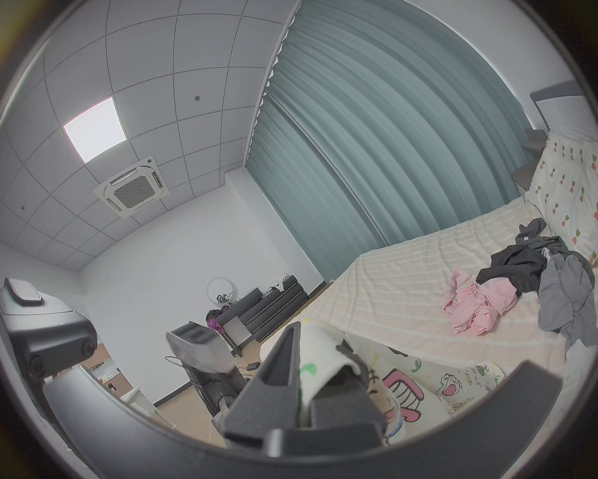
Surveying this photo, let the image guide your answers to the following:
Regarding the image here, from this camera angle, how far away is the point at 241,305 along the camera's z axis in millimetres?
2376

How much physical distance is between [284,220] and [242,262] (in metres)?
1.117

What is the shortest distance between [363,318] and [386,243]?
1.121m

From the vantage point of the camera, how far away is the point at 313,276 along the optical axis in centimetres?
300.9

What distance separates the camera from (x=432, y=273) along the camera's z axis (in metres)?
0.684

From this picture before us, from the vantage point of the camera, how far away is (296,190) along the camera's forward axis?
2.355 meters

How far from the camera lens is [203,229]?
2815 mm

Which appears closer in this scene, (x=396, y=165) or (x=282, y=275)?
(x=396, y=165)

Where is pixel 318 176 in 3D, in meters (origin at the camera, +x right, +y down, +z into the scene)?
(0.251, -0.773, 1.900)

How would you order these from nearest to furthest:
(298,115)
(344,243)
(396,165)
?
1. (396,165)
2. (298,115)
3. (344,243)

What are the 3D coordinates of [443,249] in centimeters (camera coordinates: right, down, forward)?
(87.5, 5.7, 76.7)

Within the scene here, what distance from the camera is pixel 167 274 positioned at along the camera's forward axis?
7.747 ft

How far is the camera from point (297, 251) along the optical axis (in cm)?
303.6

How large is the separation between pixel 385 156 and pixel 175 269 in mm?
3463

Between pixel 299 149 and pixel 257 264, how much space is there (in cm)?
210.4

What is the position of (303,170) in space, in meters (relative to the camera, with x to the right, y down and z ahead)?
(0.067, -0.916, 2.030)

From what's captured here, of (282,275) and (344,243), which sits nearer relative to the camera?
(344,243)

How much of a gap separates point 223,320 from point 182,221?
6.562 ft

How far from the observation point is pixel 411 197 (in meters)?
1.226

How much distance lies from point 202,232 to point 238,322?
5.826 feet

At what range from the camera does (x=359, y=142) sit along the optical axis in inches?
51.77

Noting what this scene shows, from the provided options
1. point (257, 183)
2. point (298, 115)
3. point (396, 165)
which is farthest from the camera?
point (257, 183)

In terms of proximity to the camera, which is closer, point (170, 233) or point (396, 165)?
point (396, 165)
